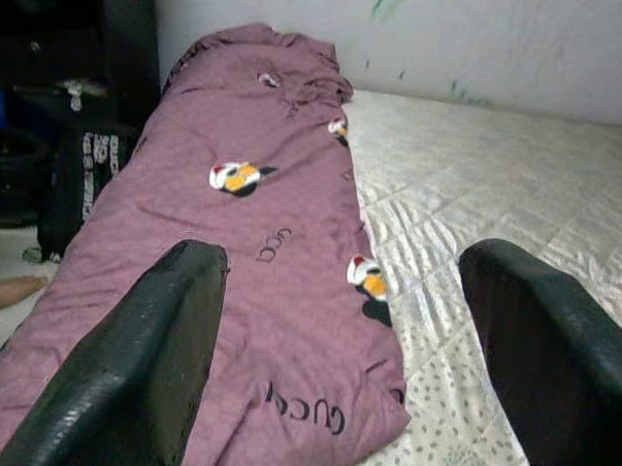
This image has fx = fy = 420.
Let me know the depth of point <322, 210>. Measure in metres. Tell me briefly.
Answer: Roughly 0.723 meters from the viewpoint.
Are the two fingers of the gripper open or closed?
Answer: Open
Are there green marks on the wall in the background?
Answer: Yes, there are.
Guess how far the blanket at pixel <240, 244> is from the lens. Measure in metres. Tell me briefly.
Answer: It's 0.626 meters away.
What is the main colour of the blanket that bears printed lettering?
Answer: The blanket is mainly a dusty purple colour.
